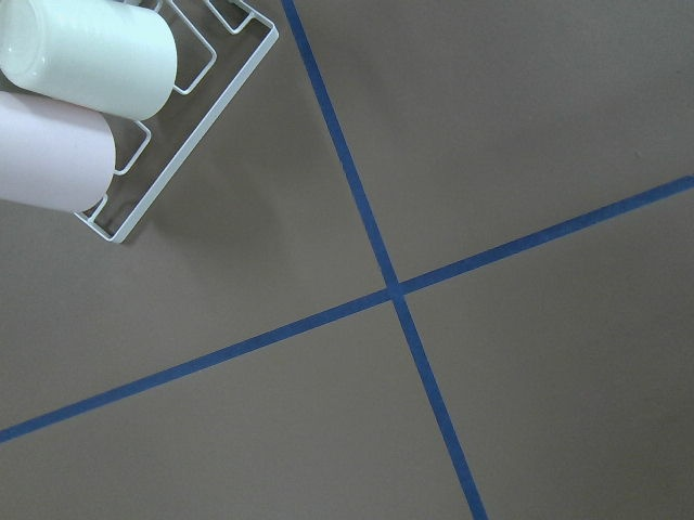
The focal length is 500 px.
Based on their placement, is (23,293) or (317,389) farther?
(23,293)

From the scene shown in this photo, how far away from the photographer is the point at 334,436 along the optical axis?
388 mm

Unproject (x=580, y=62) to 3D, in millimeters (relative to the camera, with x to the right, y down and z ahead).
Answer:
(180, -156, 390)

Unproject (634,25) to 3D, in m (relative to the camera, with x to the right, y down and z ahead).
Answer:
(0.221, -0.183, 0.387)

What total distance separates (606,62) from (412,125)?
6.10 inches

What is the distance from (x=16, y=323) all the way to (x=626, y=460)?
0.498 meters

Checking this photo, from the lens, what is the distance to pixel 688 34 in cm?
38.0

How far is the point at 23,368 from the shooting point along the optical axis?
0.428 metres

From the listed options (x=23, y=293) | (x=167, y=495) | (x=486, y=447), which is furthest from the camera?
(x=23, y=293)

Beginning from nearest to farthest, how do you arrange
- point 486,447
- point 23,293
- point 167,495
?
point 486,447 → point 167,495 → point 23,293

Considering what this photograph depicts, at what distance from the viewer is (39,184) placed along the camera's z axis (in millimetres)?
306

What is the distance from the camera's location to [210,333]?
40.9cm

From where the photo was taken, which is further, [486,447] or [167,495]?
[167,495]

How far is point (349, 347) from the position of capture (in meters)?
0.393

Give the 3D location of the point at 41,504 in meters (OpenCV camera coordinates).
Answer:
(-0.253, 0.200, 0.415)

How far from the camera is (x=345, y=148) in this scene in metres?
0.408

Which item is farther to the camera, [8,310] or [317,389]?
[8,310]

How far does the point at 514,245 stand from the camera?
383 mm

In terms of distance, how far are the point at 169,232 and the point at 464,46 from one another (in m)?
0.284

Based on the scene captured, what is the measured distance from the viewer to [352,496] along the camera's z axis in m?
0.383

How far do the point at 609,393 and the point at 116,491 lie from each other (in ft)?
1.281

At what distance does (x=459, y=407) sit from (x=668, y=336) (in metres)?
0.159

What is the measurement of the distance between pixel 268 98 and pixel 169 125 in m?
0.088
